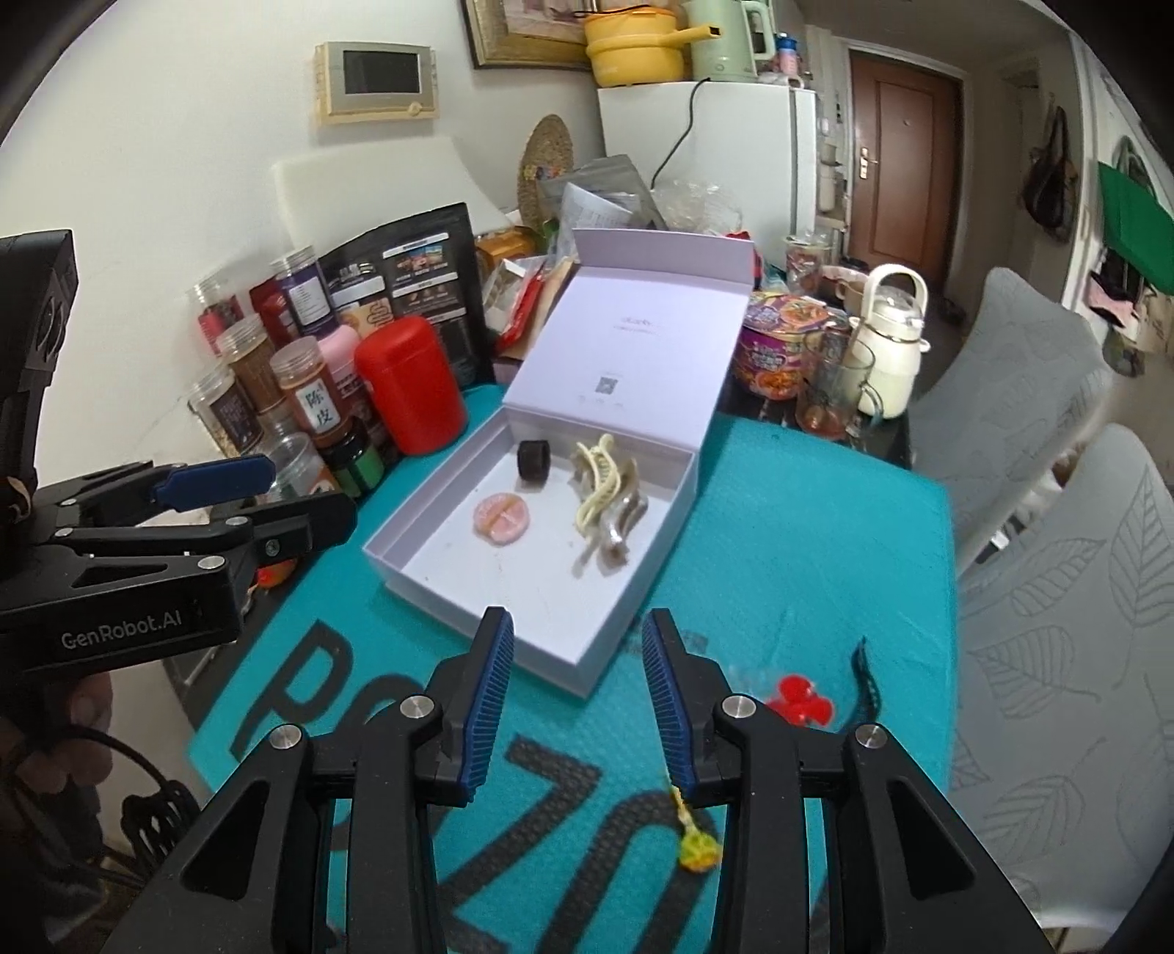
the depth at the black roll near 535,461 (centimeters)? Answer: 44
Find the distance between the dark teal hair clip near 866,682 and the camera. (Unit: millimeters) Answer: 269
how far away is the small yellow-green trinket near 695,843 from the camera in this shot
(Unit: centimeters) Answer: 21
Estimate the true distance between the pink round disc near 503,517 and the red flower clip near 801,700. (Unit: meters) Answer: 0.30
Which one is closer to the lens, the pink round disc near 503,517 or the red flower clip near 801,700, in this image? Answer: red flower clip
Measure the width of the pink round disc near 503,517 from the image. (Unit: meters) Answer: 0.06
